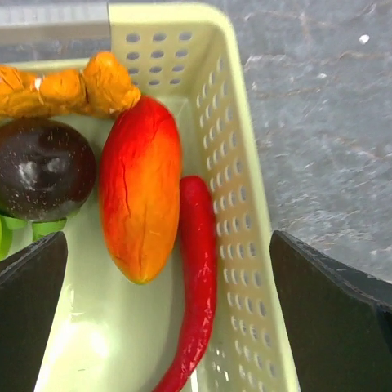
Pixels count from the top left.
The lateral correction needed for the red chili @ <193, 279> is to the right.
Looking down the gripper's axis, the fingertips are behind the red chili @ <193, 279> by 0.019 metres.
